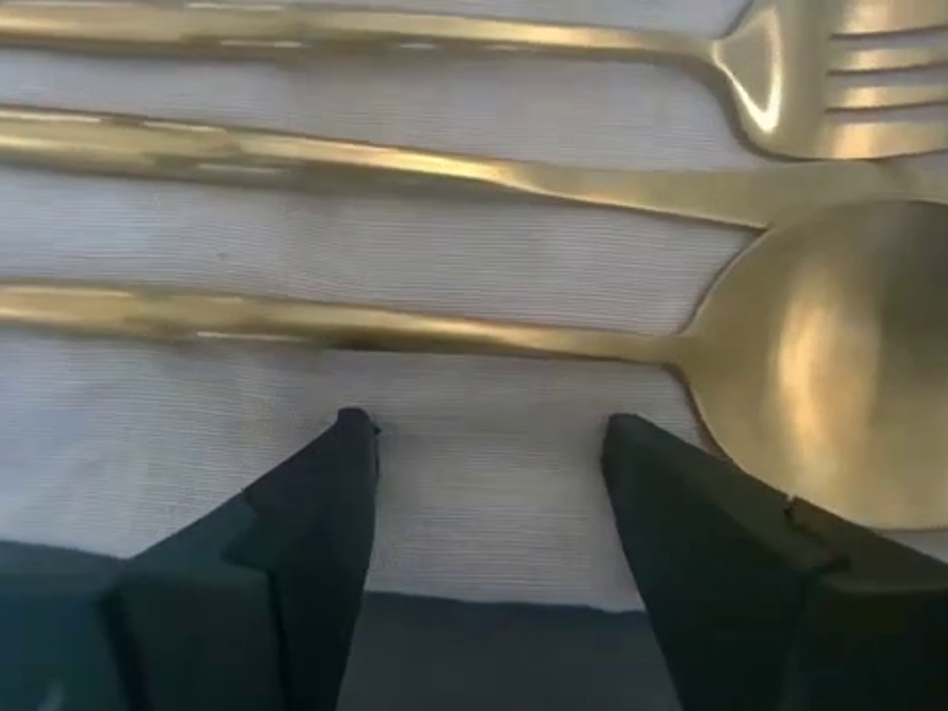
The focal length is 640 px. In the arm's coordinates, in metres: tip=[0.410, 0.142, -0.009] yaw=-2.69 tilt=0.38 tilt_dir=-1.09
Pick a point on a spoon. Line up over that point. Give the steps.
Spoon: at (828, 386)
Spot straight below the gripper: (494, 464)
Offset right in the picture ~ 0.054 m
Offset up in the picture ~ 0.014 m
Picture right, in the arm's axes = (cos(yaw), sin(yaw)) = (cos(-2.69), sin(-2.69)) = (-0.900, -0.436)
Picture up, in the arm's axes = (-sin(yaw), cos(yaw)) = (0.436, -0.900)
Move = offset right * picture right + offset up * picture up = 0.054 * (-0.900, -0.436) + 0.014 * (0.436, -0.900) = (-0.042, -0.036) m
Target = tip + move = (0.410, 0.142) + (-0.042, -0.036) = (0.368, 0.106) m
Distance to move = sqrt((-0.042)**2 + (-0.036)**2) = 0.055 m
Already lined up (within 0.02 m)? 0.055 >= 0.02, so no
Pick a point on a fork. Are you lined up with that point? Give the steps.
Fork: at (392, 36)
Spot straight below the gripper: (494, 464)
Offset right in the picture ~ -0.017 m
Offset up in the picture ~ 0.070 m
Picture right, in the arm's axes = (cos(yaw), sin(yaw)) = (cos(-2.69), sin(-2.69)) = (-0.900, -0.436)
Picture up, in the arm's axes = (-sin(yaw), cos(yaw)) = (0.436, -0.900)
Move = offset right * picture right + offset up * picture up = -0.017 * (-0.900, -0.436) + 0.070 * (0.436, -0.900) = (0.046, -0.056) m
Target = tip + move = (0.410, 0.142) + (0.046, -0.056) = (0.456, 0.086) m
Distance to move = sqrt(0.046**2 + (-0.056)**2) = 0.072 m
Lined up (within 0.02 m)? 0.072 >= 0.02, so no
